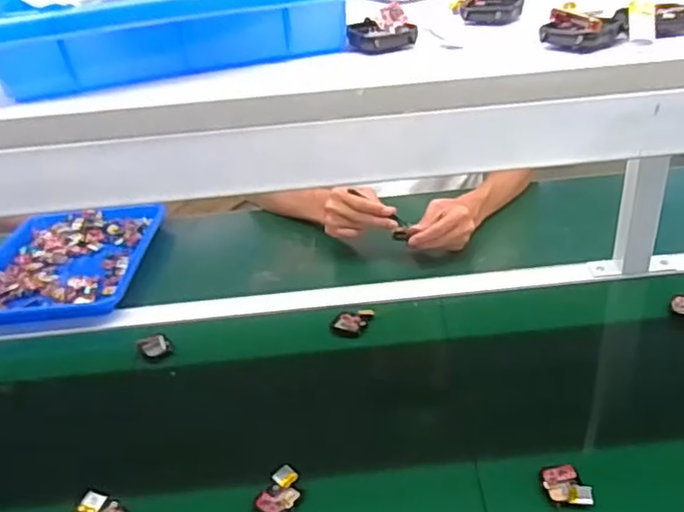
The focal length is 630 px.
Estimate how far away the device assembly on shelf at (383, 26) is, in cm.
38.6
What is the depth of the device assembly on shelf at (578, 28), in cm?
36.8
